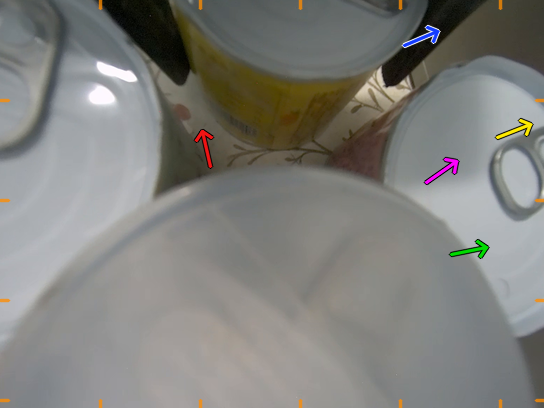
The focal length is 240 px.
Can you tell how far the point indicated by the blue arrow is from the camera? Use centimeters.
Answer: Roughly 6.4 centimeters.
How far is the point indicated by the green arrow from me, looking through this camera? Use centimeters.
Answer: Roughly 6.3 centimeters.
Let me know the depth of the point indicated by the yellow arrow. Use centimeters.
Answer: Roughly 6.7 centimeters.
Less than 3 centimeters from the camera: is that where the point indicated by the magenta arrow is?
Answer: Nope.
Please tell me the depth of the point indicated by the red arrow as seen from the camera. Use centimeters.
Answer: Roughly 11.4 centimeters.
